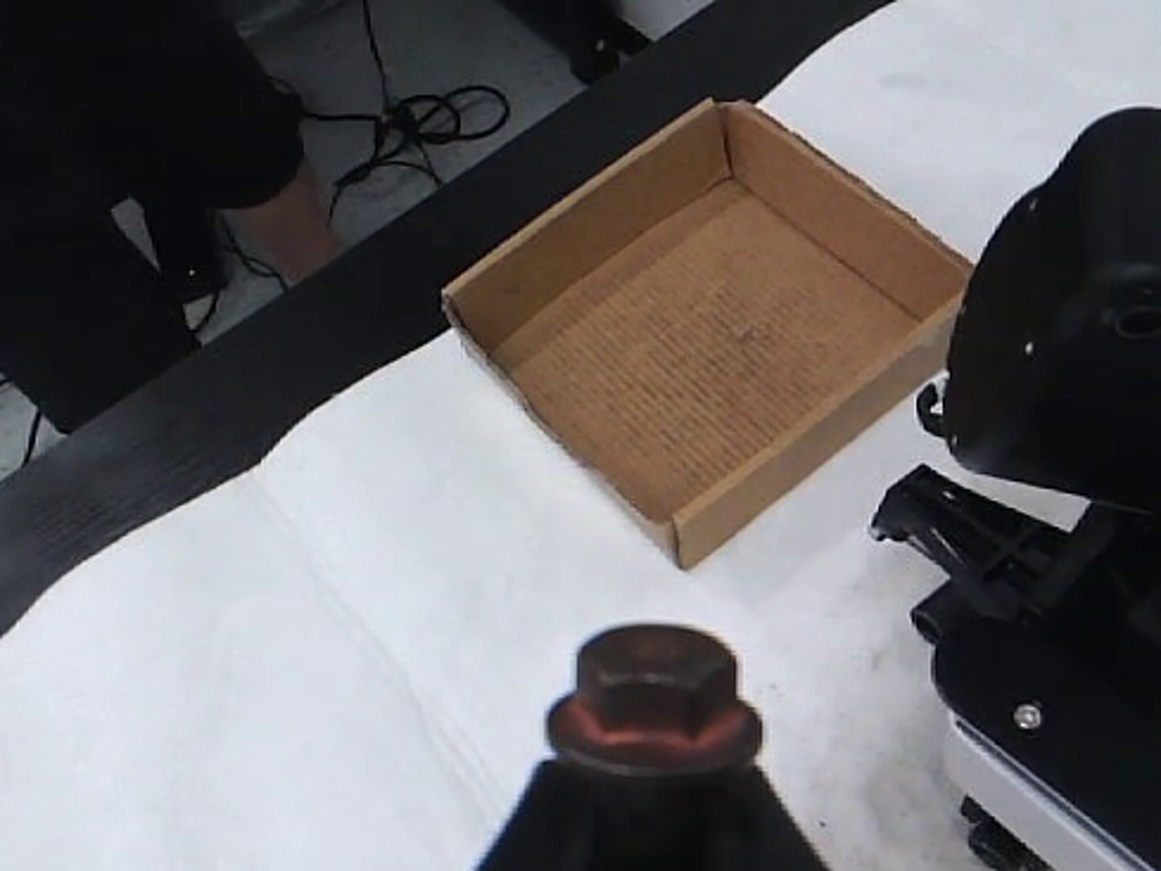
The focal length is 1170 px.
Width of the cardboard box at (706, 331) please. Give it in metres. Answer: approximately 0.163 metres
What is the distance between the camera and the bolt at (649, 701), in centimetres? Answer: approximately 10.4 centimetres
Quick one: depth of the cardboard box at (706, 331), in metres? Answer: approximately 0.500 metres
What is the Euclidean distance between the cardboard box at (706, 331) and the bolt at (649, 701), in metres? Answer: approximately 0.409 metres
